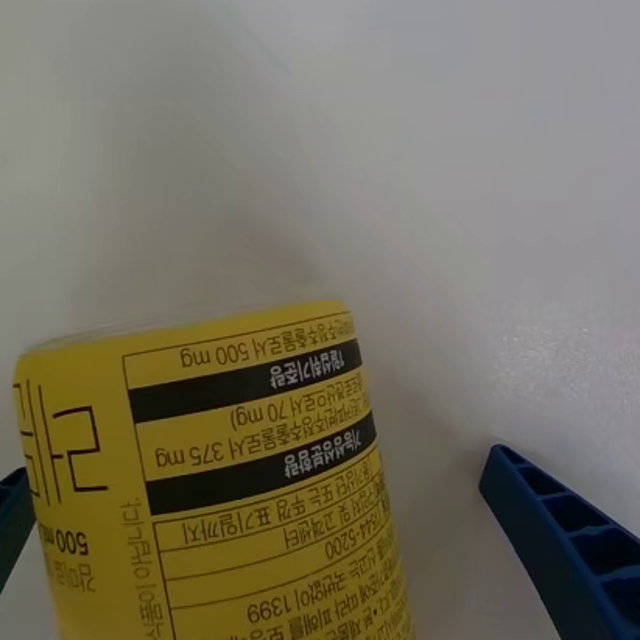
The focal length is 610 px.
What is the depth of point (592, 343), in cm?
13.8
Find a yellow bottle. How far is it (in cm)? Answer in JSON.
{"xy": [226, 550], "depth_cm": 8.6}
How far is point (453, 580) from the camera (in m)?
0.142
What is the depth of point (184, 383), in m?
0.086
